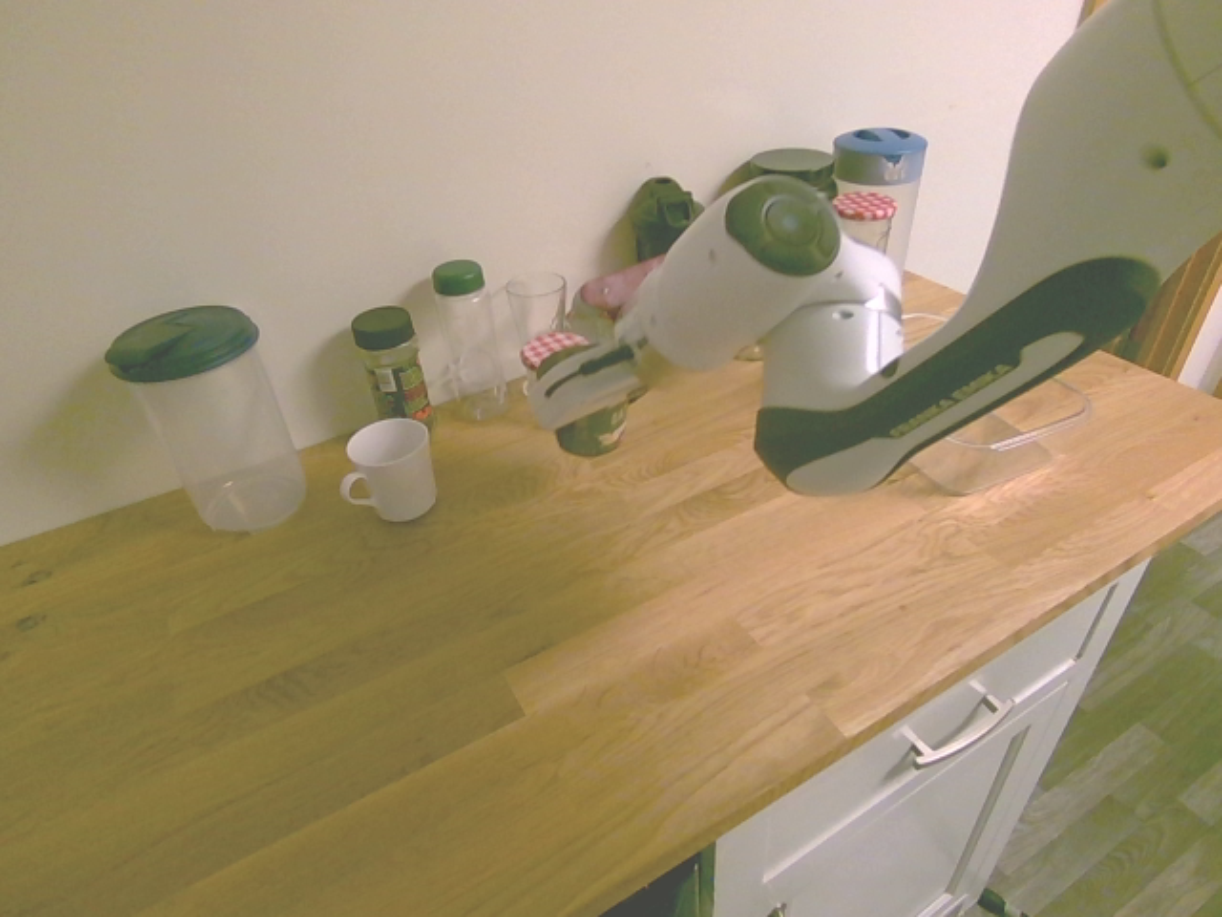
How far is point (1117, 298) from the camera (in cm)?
33.5
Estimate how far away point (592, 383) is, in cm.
56.5
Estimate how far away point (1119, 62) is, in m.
0.305
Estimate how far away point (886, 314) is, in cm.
49.7
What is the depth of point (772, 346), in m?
0.513
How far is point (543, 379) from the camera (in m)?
0.586
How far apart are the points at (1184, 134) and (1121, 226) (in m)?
0.039
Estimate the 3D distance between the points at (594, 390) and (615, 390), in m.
0.046
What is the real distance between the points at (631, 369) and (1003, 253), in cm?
28.6
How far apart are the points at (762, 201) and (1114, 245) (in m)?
0.185
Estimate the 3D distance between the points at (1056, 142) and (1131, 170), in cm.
3.4
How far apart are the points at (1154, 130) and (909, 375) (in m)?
0.144
